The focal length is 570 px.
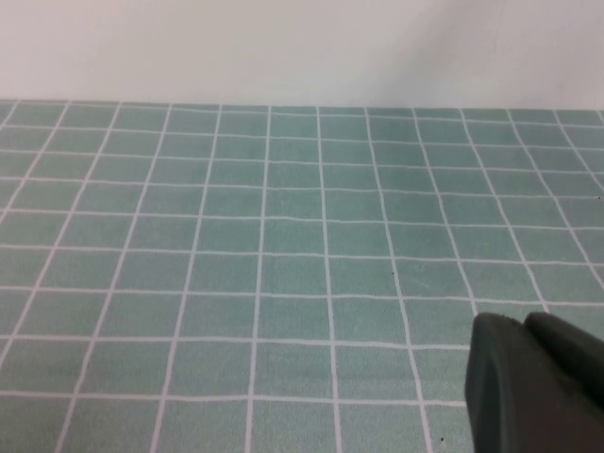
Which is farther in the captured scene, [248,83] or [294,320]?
[248,83]

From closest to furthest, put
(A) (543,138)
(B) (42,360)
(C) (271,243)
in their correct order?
(B) (42,360) < (C) (271,243) < (A) (543,138)

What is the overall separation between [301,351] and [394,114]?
31.9cm

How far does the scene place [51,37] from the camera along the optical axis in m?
0.54

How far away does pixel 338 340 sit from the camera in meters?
0.37

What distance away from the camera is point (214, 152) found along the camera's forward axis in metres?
0.53

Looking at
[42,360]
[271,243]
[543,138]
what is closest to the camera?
[42,360]

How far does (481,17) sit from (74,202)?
0.40m

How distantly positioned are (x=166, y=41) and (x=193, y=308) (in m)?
0.28

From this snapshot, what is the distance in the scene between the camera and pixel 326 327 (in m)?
0.38

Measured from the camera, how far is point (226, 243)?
0.44 m

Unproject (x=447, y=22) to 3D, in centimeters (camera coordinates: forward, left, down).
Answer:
(53.9, -13.4, -19.6)

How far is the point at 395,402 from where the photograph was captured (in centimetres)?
33.9

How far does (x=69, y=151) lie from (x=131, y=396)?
0.904 ft

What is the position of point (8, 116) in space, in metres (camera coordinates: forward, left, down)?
(0.561, 0.287, -0.112)

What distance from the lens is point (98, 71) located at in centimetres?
56.1

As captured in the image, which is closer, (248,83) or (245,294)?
(245,294)

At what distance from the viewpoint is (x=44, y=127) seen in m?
0.55

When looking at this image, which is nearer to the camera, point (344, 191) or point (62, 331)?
point (62, 331)

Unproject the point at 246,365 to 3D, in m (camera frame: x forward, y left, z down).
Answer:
(0.353, 0.035, 0.082)

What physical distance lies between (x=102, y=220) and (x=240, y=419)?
208mm

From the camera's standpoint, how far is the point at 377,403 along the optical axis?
1.111 feet

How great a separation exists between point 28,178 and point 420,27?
37.5 cm
